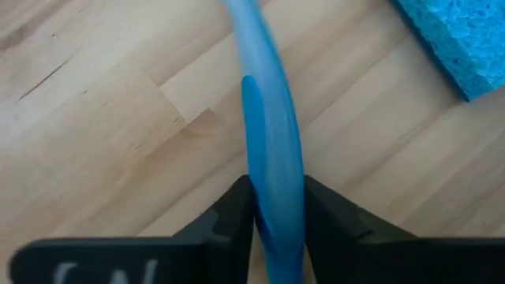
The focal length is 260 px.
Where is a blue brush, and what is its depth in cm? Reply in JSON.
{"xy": [274, 148], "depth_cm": 9.2}
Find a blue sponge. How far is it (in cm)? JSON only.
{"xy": [458, 26], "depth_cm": 10.1}
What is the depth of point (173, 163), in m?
0.110
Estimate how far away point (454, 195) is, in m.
0.107
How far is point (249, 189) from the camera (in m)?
0.090
